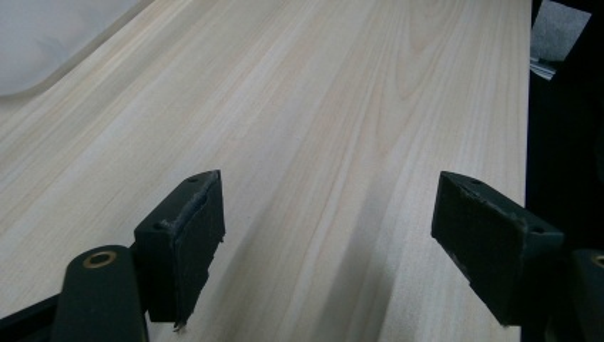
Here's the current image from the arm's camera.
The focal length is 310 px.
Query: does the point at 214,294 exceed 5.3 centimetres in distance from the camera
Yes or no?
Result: yes
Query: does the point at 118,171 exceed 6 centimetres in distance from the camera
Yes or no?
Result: yes
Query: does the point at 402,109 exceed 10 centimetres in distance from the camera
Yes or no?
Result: yes
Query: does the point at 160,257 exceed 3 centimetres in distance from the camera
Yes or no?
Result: yes
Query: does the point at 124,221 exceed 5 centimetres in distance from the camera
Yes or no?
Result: yes
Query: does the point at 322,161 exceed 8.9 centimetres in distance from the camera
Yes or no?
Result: yes
